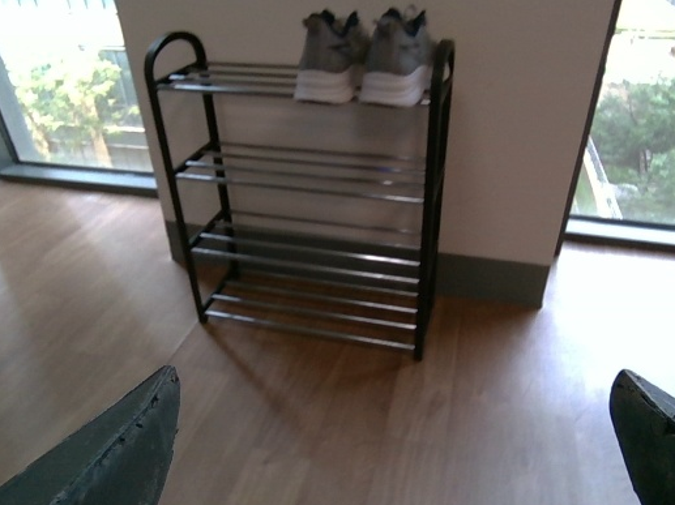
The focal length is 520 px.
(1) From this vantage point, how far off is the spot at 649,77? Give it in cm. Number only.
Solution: 124.1
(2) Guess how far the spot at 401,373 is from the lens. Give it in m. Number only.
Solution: 0.998
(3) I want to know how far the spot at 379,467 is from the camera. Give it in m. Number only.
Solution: 0.828
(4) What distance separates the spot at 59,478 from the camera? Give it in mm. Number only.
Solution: 69
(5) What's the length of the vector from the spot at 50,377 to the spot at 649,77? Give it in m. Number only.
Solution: 1.503
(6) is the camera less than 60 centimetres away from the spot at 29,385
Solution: No
